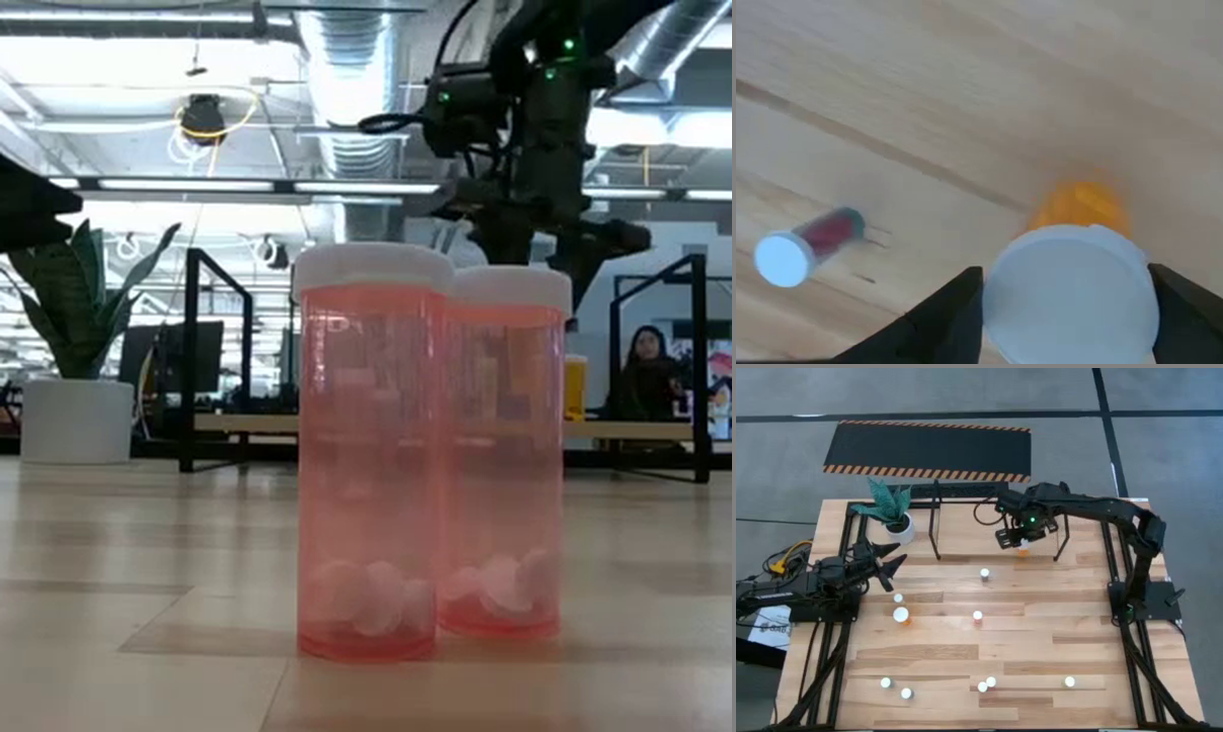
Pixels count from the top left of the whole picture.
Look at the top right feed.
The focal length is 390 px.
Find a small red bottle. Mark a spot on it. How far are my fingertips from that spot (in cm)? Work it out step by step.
Where the fingertips would meet: pixel (1060, 284), depth ≈ 10.9 cm
Small red bottle: pixel (808, 244), depth ≈ 18.8 cm
Ahead = object depth - fingertip depth = 18.8 - 10.9 = 7.9 cm
Right of the fingertips ≈ -11.4 cm
Down from the fingertips ≈ -0.5 cm
Distance = √(ahead² + right² + down²) = √(7.9² + (-11.4)² + (-0.5)²) = 13.9 cm
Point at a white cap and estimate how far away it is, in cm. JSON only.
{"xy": [1071, 304], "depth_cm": 9.9}
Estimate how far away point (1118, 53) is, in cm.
16.1
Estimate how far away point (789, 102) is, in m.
0.18
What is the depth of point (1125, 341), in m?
0.10
